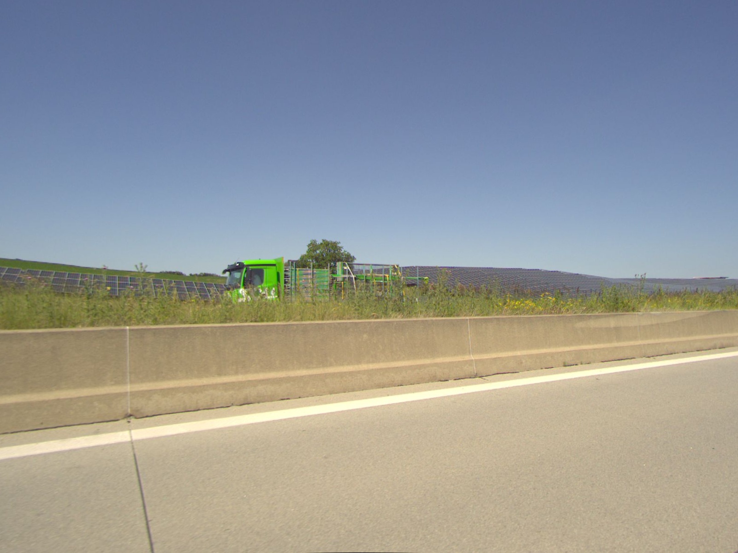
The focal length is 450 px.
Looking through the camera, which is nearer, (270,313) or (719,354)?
(270,313)

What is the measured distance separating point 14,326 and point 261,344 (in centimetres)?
251

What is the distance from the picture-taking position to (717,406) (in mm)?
5643

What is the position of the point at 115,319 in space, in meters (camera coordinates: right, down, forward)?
(-2.98, 0.49, 5.29)

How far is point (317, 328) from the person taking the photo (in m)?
6.12

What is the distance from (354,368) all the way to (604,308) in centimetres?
706

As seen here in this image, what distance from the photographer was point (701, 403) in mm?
5735

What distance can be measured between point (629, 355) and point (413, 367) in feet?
18.1

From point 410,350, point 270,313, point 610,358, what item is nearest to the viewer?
point 270,313

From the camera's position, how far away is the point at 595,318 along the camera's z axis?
9336 mm

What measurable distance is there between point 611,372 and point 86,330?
299 inches

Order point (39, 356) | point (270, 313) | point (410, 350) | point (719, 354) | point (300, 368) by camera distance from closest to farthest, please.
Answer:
1. point (39, 356)
2. point (300, 368)
3. point (270, 313)
4. point (410, 350)
5. point (719, 354)

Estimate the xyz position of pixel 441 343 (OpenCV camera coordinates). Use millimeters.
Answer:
(1142, 1020, 7199)

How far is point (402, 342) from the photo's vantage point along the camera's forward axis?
6.78 meters

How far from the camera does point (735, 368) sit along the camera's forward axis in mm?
8117

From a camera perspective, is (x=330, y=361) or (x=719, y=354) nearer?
(x=330, y=361)

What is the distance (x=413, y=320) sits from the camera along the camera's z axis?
6.94m

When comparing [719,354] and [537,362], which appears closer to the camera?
[537,362]

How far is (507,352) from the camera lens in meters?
7.83

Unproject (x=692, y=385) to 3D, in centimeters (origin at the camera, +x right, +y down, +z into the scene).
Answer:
(482, 156, 681)

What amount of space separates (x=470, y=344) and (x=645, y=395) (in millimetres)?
2514

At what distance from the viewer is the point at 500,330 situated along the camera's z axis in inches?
311

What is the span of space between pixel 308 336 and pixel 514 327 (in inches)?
155
